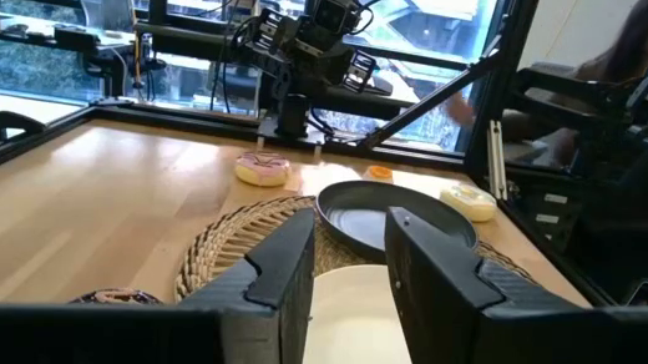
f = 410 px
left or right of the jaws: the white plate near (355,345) right
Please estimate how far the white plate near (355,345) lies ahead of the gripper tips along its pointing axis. 0.15 m
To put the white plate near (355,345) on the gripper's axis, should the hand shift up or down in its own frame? down
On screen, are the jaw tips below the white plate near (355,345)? no
